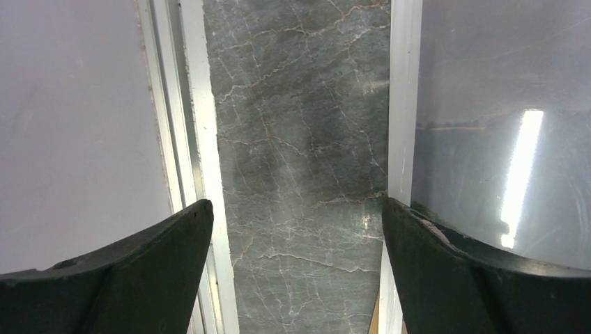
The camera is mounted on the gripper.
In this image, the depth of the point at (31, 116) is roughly 6.1 in.
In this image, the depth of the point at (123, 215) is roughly 8.5 in.
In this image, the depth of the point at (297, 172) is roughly 6.3 in.
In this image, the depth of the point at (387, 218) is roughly 5.5 in.
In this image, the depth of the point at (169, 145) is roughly 9.5 in.
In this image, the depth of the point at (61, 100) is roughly 6.7 in.
